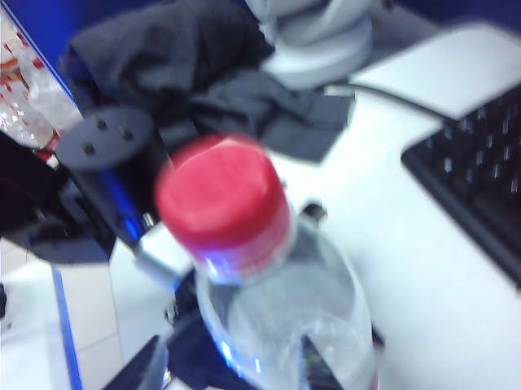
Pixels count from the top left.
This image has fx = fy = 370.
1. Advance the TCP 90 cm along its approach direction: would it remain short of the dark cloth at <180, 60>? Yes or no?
no
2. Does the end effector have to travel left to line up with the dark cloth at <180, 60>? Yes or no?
yes
